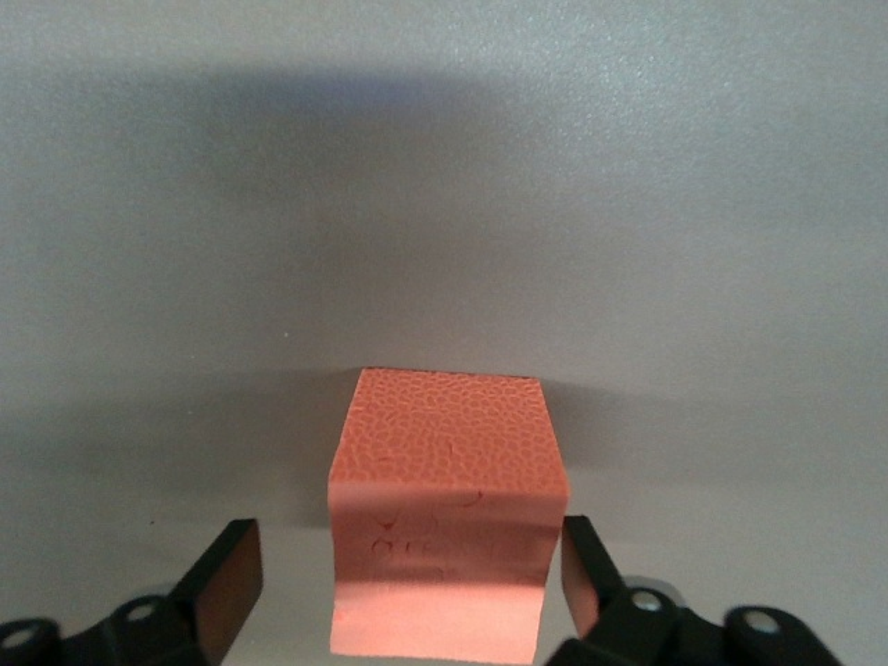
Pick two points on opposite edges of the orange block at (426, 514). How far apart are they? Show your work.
Real size ≈ 5.7 cm
Edge pixels: (331, 510), (561, 522)
Size in the image = √((561 − 331)² + (522 − 510)²) = 230 px
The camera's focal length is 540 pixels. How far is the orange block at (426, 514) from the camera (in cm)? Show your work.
Distance = focal length × real size / size in the image = 540 × 5.7 / 230 = 13.4 cm
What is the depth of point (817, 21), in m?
0.14
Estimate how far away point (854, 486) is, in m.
0.20
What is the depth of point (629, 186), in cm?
15.7
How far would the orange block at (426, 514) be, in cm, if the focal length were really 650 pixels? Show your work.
Distance = focal length × real size / size in the image = 650 × 5.7 / 230 = 16.1 cm
